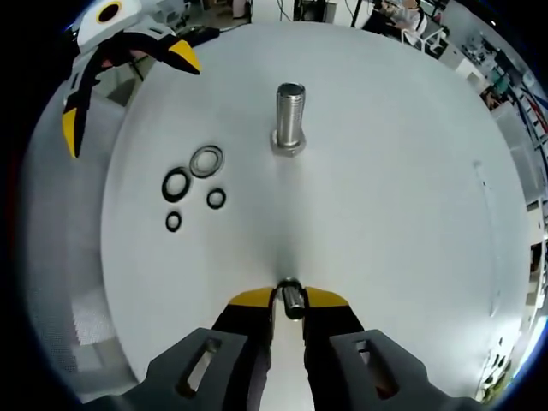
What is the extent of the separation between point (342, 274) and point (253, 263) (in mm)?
73

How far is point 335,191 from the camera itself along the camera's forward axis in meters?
0.15

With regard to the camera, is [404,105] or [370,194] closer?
[370,194]

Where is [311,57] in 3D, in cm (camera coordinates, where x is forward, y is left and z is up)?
(20.8, -4.6, 23.7)

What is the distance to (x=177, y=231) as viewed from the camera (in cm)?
14.2

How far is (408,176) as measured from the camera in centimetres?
15.8

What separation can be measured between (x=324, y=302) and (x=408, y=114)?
0.859 feet

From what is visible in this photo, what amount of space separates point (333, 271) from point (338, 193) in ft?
0.22

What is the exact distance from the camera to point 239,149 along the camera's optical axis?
162 mm

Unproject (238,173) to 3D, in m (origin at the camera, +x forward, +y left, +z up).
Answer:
(0.156, 0.038, 0.032)

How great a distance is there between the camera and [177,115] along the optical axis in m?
0.18

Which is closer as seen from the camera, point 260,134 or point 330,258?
point 330,258

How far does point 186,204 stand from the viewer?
14.8cm

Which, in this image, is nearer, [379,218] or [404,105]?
[379,218]

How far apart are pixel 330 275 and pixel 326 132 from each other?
0.14 m

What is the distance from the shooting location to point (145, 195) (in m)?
0.15

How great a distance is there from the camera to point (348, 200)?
5.93 inches
